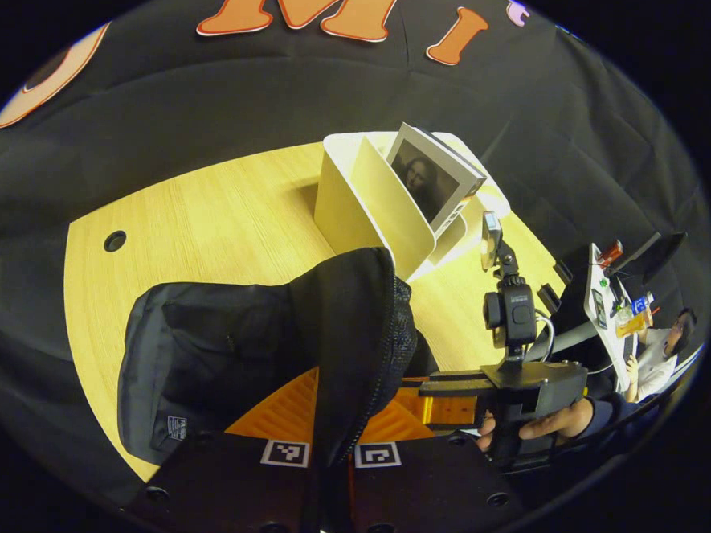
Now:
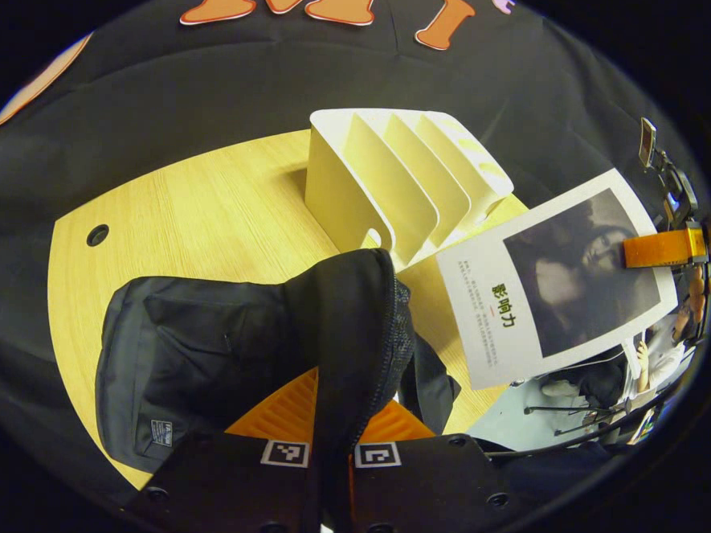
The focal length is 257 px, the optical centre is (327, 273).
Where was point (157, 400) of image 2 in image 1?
[174, 398]
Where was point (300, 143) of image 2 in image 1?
[311, 159]
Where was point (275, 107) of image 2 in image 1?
[288, 122]
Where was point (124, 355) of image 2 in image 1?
[145, 356]
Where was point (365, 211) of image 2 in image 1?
[369, 230]
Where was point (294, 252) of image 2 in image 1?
[302, 265]
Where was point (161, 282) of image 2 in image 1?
[179, 288]
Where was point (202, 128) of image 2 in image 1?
[217, 140]
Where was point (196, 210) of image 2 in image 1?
[211, 221]
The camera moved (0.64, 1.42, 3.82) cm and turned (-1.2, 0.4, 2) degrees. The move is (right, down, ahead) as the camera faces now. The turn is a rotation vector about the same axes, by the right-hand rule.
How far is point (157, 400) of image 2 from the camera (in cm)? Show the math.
Same point in image 1: (174, 398)
Lens distortion: too large to triangulate
Estimated depth: about 20.4 cm
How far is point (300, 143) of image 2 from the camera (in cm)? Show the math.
Same point in image 1: (311, 159)
Lens distortion: too large to triangulate
Estimated depth: about 55.5 cm
